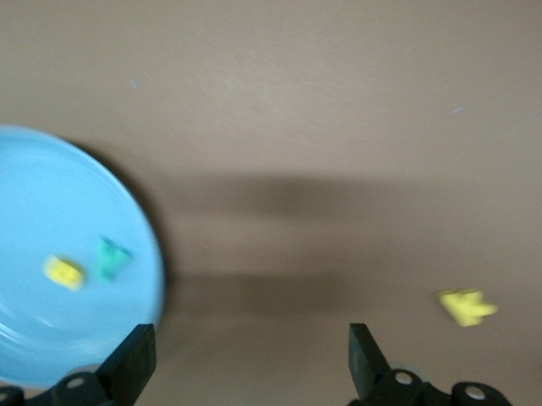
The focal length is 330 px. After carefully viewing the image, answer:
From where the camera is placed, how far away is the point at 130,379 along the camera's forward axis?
124mm

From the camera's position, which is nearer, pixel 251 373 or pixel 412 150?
pixel 412 150

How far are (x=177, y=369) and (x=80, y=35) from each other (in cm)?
27.1

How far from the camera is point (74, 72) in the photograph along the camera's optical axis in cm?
23.5

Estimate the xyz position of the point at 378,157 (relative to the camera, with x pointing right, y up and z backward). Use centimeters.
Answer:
(7.7, 3.6, -24.1)

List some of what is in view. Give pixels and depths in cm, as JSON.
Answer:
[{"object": "blue plate", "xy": [52, 194], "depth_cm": 24.7}]

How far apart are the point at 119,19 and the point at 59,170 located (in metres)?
0.12

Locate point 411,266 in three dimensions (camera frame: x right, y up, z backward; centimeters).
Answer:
(10.8, -4.7, -25.6)

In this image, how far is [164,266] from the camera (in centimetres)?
26.2

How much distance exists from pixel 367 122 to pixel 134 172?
6.97 inches

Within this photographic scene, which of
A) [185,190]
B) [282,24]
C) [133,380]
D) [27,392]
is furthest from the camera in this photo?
[27,392]

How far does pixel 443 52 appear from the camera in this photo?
0.23 m

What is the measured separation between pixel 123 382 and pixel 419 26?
264mm

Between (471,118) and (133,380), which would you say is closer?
(133,380)

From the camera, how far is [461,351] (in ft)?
0.88

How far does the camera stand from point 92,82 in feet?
0.77

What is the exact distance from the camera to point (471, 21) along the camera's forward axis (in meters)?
0.22

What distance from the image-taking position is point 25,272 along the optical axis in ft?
0.85
